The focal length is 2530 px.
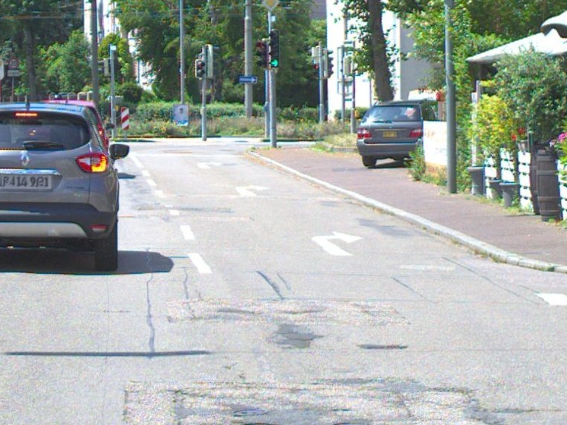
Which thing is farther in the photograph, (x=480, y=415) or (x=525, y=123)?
(x=525, y=123)

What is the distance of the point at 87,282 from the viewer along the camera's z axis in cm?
2168

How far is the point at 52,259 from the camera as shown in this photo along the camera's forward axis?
24.6m

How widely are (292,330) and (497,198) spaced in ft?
68.5

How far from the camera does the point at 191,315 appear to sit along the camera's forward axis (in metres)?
18.8

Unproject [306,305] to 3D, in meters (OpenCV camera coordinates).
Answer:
(0.17, 0.71, 19.55)

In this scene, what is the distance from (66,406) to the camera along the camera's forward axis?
13.1m

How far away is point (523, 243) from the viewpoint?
2857cm

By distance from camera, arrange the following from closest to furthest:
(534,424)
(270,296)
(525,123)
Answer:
(534,424)
(270,296)
(525,123)

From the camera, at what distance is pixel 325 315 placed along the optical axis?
18.8 metres

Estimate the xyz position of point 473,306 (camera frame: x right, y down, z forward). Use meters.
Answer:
(1.50, 0.73, 20.00)

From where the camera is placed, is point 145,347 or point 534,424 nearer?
point 534,424

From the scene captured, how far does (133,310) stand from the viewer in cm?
1917

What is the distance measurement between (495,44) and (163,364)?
2587 cm

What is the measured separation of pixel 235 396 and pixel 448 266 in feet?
37.8

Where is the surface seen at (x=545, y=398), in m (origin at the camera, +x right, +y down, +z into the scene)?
(1.41, 0.99, 13.77)

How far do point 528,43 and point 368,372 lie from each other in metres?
24.4

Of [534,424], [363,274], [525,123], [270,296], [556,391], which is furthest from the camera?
[525,123]

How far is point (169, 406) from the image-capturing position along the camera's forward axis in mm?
13330

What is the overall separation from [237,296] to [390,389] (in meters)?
6.17

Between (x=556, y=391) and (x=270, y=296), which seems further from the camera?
(x=270, y=296)

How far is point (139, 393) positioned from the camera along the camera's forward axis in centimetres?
1357

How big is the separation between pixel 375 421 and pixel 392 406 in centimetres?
57
